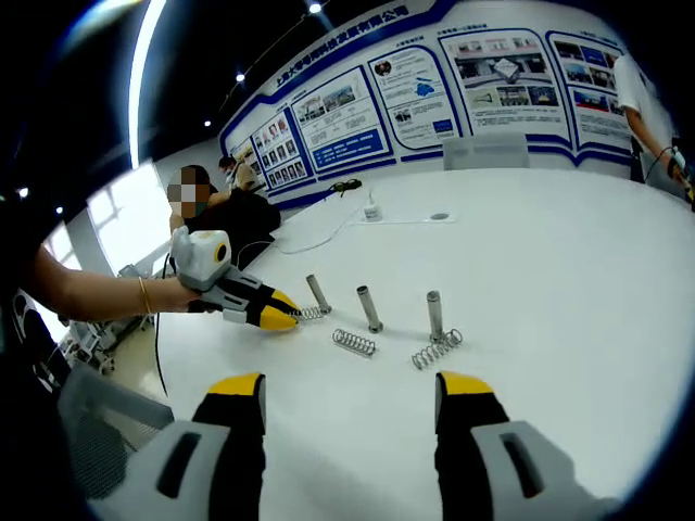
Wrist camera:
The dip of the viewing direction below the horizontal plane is 25°.
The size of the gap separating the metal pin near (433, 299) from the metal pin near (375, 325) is 6 centimeters.
